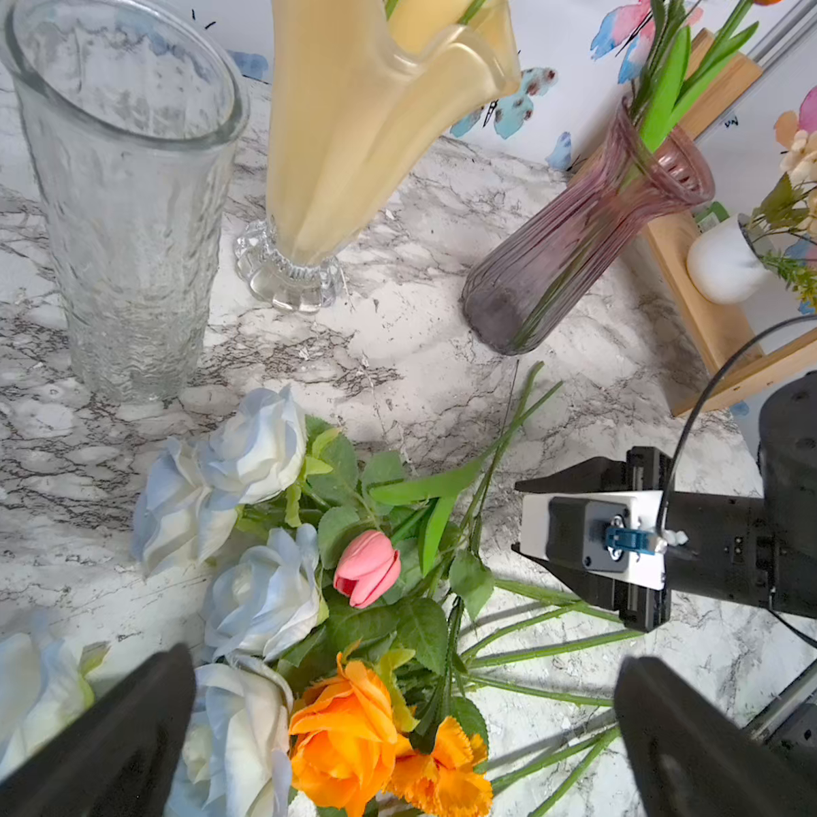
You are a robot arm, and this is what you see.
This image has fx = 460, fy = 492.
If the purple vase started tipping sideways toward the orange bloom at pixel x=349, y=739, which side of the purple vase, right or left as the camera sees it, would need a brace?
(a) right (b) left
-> (b) left
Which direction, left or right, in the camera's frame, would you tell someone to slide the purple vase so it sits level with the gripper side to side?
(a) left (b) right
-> (a) left
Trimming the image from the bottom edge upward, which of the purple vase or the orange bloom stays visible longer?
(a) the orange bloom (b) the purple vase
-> (b) the purple vase
